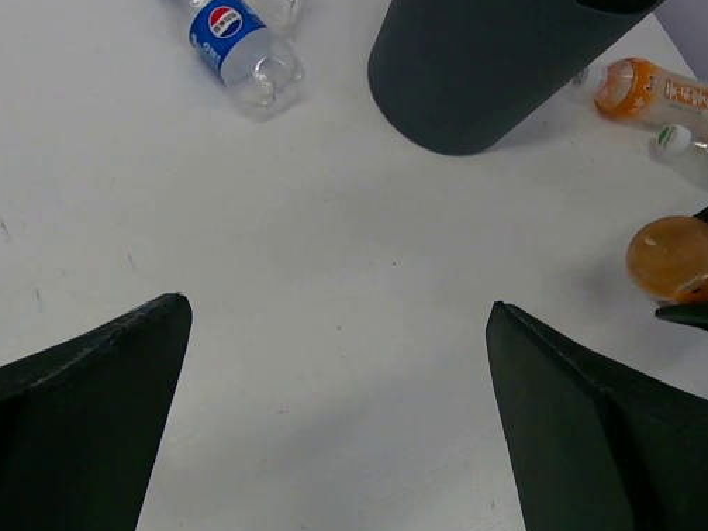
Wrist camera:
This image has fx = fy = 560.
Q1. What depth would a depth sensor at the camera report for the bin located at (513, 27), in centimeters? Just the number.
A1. 36.9

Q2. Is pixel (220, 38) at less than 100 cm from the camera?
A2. Yes

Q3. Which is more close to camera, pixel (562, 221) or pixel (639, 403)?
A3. pixel (639, 403)

